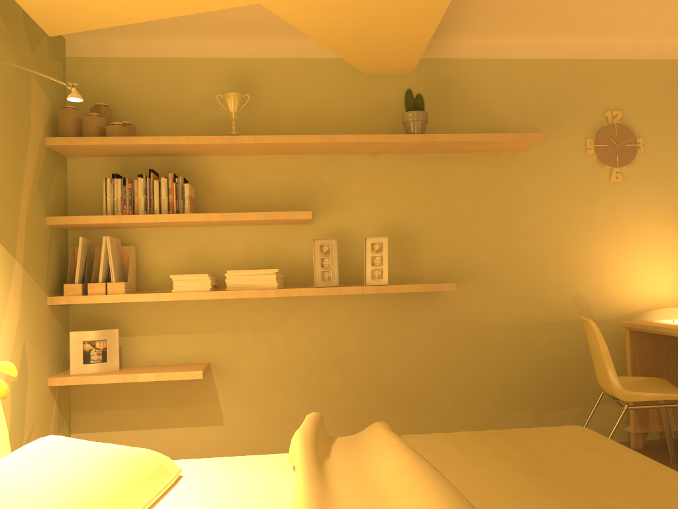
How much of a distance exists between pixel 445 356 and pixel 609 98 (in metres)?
1.86

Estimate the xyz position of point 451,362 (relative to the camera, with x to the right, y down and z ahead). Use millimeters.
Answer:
(650, 627, 3403)

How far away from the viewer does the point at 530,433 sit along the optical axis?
7.13 feet

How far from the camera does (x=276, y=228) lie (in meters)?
3.34

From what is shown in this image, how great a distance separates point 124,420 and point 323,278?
4.41 ft

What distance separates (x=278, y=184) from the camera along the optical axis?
3352 mm

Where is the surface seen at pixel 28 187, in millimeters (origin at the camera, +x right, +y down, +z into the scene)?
(-1448, -313, 2735)

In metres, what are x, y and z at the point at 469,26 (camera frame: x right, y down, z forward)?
(0.73, -1.27, 3.29)

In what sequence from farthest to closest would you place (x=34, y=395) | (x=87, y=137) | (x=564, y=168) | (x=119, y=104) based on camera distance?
(x=564, y=168) > (x=119, y=104) > (x=87, y=137) > (x=34, y=395)

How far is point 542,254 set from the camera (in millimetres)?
3483

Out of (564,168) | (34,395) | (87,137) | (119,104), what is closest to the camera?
(34,395)

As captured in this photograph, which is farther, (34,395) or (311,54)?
(311,54)

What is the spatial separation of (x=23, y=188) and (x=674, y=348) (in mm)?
3530

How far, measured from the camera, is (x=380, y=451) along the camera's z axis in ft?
6.27

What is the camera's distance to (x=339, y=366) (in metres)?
3.34

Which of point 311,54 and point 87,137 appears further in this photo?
point 311,54

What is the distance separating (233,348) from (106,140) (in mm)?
1288

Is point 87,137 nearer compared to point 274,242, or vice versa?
point 87,137

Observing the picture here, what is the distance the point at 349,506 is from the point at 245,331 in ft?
6.09

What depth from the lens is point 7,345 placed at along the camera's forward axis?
8.17 ft

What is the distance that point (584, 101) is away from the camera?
11.6 feet

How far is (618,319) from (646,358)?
28 cm

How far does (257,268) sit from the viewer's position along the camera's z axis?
332 centimetres
